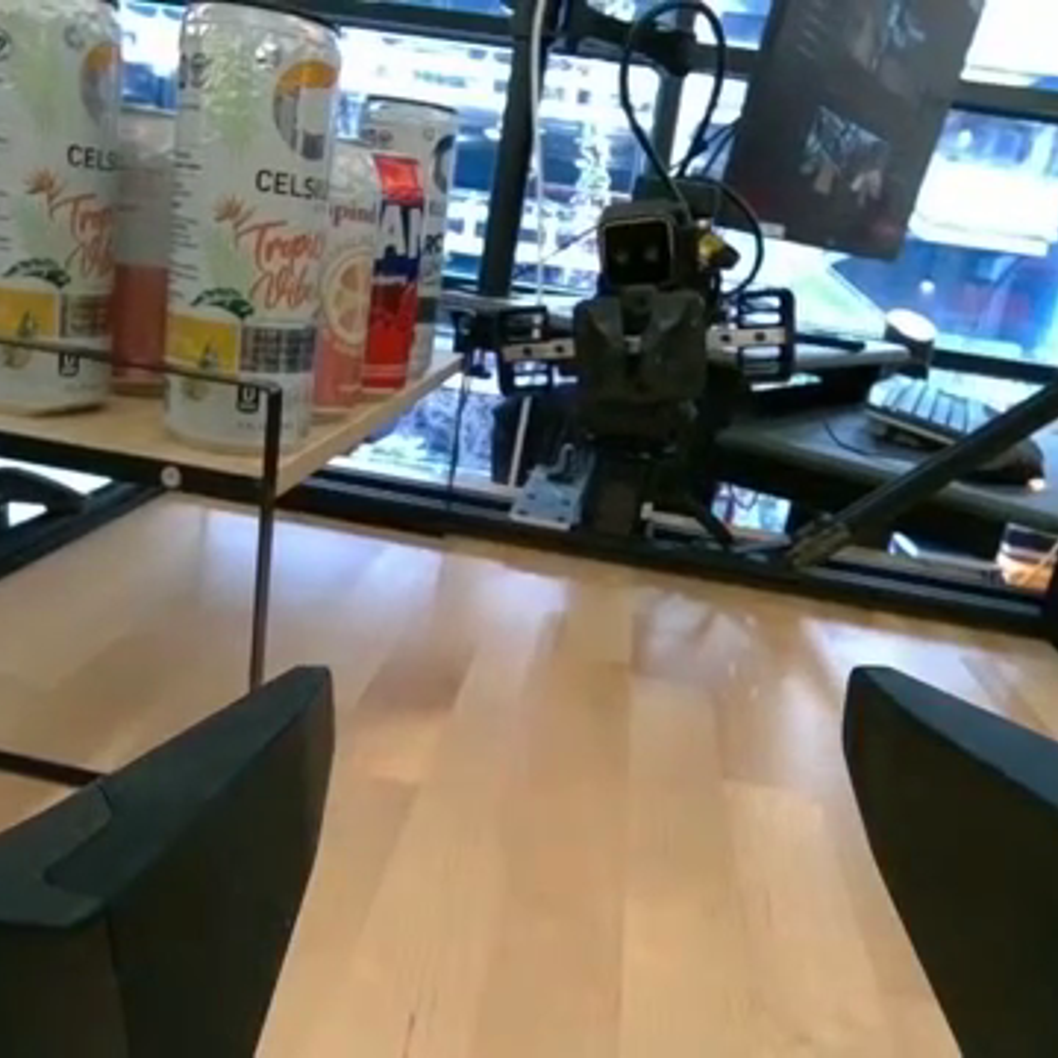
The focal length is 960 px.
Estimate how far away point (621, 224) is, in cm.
58.4
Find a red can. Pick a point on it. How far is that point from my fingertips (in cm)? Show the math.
Where the fingertips would meet: at (584, 705), depth ≈ 11.0 cm
Red can: at (401, 221), depth ≈ 47.1 cm
Forward = object depth − fingertip depth = 47.1 − 11.0 = 36.1 cm
Right of the fingertips ≈ -5.7 cm
Down from the fingertips ≈ -17.6 cm
Straight-line distance = √(forward² + right² + down²) = √(36.1² + (-5.7)² + (-17.6)²) = 40.6 cm
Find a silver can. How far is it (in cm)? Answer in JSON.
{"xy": [407, 127], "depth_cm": 50.9}
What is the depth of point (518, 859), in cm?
39.0
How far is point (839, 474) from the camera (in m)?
0.962
